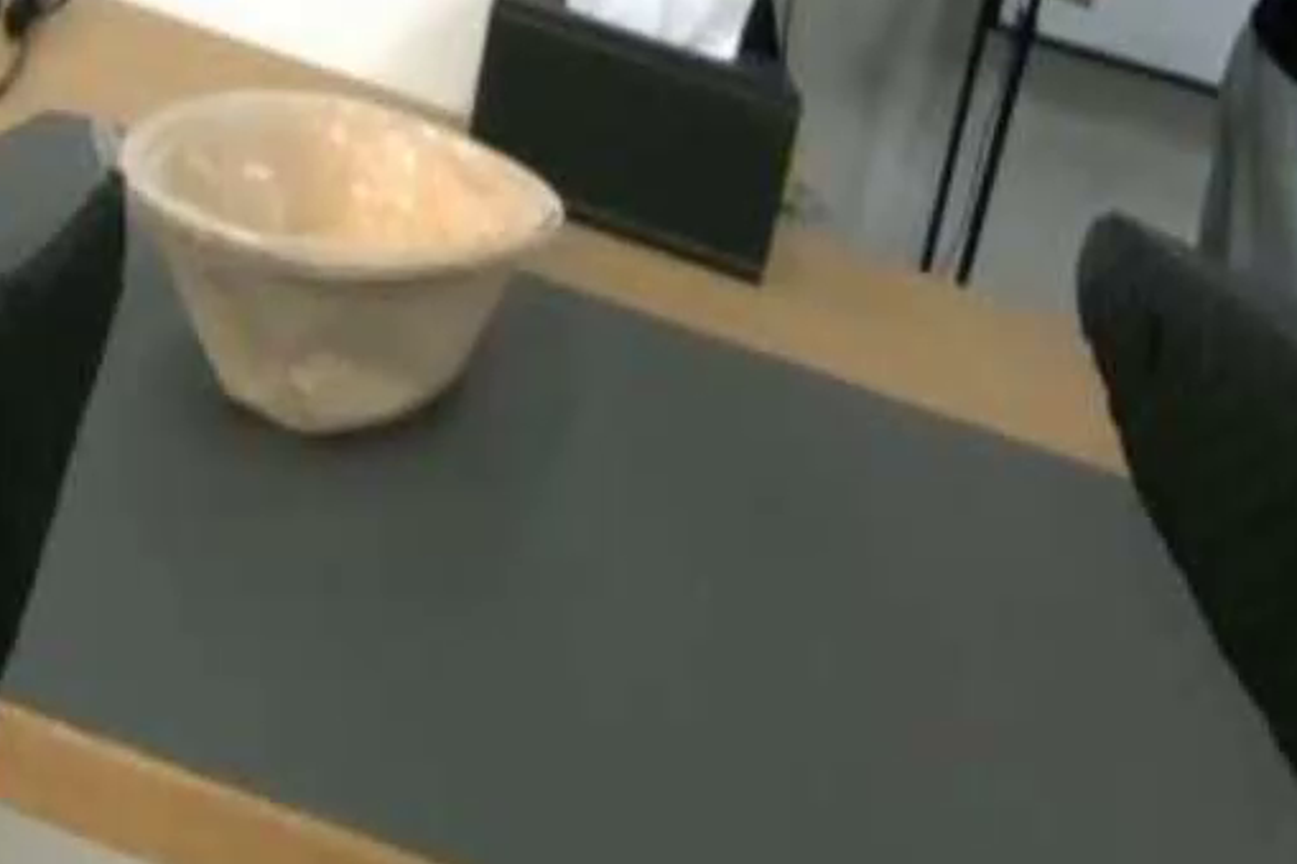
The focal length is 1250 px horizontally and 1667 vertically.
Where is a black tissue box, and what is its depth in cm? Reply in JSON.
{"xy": [661, 141], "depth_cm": 77.3}
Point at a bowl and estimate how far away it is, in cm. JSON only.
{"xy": [340, 307], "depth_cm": 42.6}
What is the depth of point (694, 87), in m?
0.764
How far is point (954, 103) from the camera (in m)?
3.247
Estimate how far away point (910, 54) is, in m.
3.248
